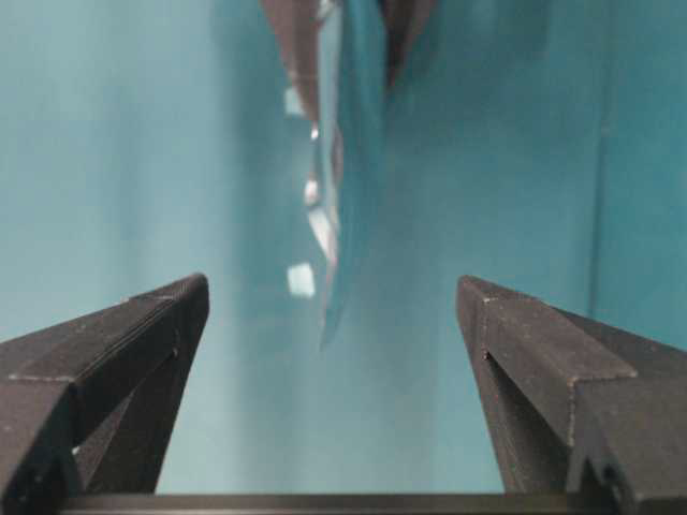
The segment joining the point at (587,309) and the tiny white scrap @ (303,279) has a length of 15.4 cm.
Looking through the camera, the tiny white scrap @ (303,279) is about 36.0 cm away.
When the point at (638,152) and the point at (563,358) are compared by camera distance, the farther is the point at (638,152).
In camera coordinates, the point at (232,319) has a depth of 36.1 cm.
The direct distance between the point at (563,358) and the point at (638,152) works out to 29.6 cm.
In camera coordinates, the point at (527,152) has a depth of 35.5 cm.
